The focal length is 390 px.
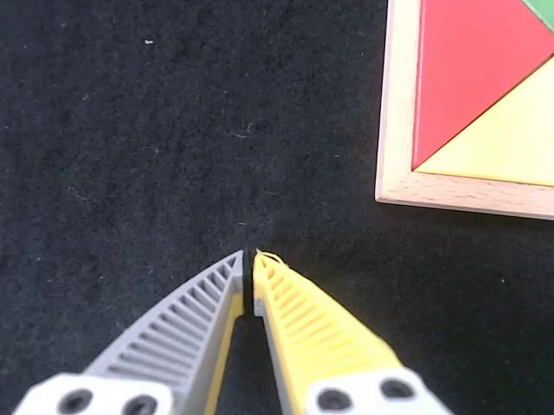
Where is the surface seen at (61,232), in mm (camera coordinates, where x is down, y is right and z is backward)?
(11, -74, -141)

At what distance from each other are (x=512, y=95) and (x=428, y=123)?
3.2cm

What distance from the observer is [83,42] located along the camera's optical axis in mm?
148

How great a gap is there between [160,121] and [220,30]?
41 millimetres

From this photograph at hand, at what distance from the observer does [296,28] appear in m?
0.15

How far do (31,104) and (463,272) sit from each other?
0.547ft

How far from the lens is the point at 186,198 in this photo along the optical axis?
0.14 metres

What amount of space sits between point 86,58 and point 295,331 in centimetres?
12.5

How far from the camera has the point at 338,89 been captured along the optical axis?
143mm

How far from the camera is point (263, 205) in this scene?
0.14 metres

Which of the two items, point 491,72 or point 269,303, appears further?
point 491,72

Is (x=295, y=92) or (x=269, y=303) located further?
(x=295, y=92)

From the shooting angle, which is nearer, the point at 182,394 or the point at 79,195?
the point at 182,394

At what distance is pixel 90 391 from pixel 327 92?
11.7cm

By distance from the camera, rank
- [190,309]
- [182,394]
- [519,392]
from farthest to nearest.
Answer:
[519,392] → [190,309] → [182,394]

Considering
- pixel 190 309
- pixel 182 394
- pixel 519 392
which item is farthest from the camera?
pixel 519 392

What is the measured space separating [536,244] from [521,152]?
1.27 inches

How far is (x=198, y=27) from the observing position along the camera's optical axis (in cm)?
14.7

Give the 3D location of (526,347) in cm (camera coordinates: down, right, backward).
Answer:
(4.9, 8.8, -13.4)

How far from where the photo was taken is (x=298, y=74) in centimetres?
14.4

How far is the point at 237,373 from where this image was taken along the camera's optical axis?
0.443 feet

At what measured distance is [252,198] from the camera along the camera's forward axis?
0.461 ft

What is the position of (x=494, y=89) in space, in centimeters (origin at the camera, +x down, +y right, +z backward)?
(-4.0, 8.0, -13.9)
